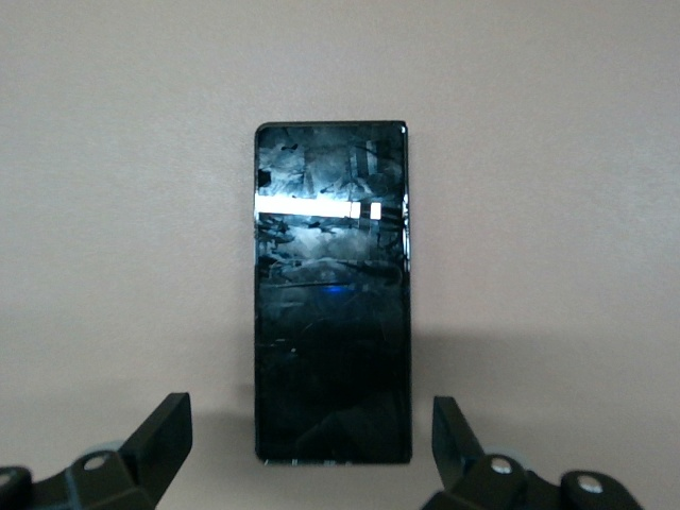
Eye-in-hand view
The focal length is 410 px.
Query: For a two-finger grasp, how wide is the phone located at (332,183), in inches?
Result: Around 2.7 in, I'd say.
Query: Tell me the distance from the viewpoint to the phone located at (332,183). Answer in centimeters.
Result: The camera is 18.4 cm from the phone located at (332,183).
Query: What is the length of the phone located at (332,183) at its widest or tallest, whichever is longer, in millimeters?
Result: Roughly 152 mm.
